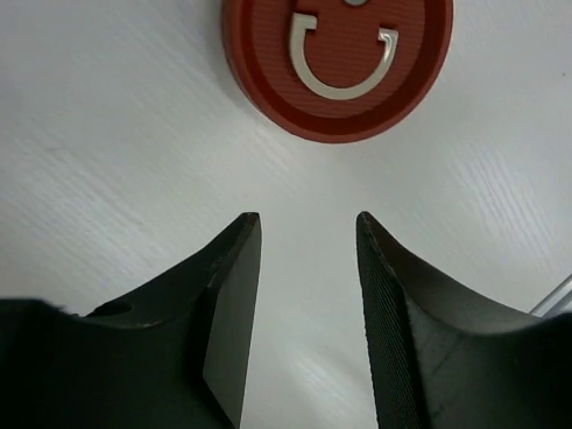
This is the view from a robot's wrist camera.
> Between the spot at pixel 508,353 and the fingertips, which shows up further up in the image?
The fingertips.
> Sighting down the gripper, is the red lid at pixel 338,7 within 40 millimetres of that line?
Yes.
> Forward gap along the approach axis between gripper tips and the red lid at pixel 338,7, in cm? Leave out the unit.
11.2
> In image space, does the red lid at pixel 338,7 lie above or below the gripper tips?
Above.
